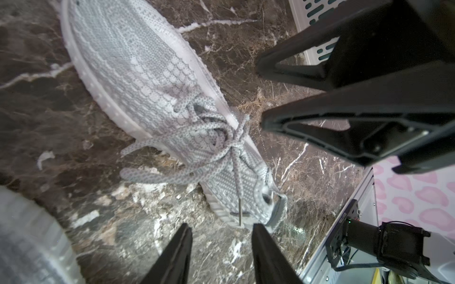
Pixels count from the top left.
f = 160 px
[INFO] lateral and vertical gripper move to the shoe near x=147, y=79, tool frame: Left: 6 cm, up: 7 cm.
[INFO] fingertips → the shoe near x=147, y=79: 12 cm.
